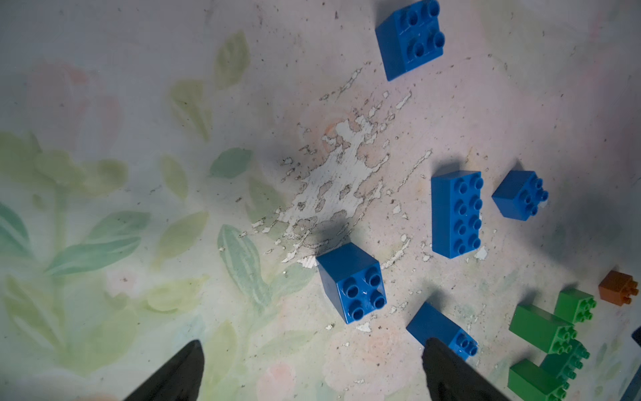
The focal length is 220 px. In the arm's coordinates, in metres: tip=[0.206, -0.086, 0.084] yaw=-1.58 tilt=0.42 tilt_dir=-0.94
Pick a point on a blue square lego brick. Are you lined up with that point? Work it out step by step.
Blue square lego brick: at (350, 270)
Where the gripper would land: (279, 267)
Offset right in the picture ≈ 0.038 m
Offset up in the picture ≈ 0.006 m
Picture right, in the arm's axes = (cos(yaw), sin(yaw)) = (cos(-1.58), sin(-1.58)) = (-0.009, -1.000)
Picture up, in the arm's axes = (-sin(yaw), cos(yaw)) = (1.000, -0.009)
Move = offset right × picture right + offset up × picture up = 0.038 × (-0.009, -1.000) + 0.006 × (1.000, -0.009) = (0.006, -0.038) m
Target = tip + move = (0.206, -0.086) + (0.006, -0.038) = (0.212, -0.124) m
Distance to move = √(0.006² + (-0.038)²) = 0.038 m
Lined up (within 0.02 m)? 0.038 ≥ 0.02, so no
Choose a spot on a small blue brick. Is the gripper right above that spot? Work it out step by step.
Small blue brick: at (519, 194)
Where the gripper would land: (279, 267)
Offset right in the picture ≈ 0.213 m
Offset up in the picture ≈ 0.043 m
Picture right, in the arm's axes = (cos(yaw), sin(yaw)) = (cos(-1.58), sin(-1.58)) = (-0.009, -1.000)
Picture up, in the arm's axes = (-sin(yaw), cos(yaw)) = (1.000, -0.009)
Move = offset right × picture right + offset up × picture up = 0.213 × (-0.009, -1.000) + 0.043 × (1.000, -0.009) = (0.041, -0.213) m
Target = tip + move = (0.206, -0.086) + (0.041, -0.213) = (0.247, -0.299) m
Distance to move = √(0.041² + (-0.213)²) = 0.217 m
Lined up (within 0.02 m)? 0.217 ≥ 0.02, so no
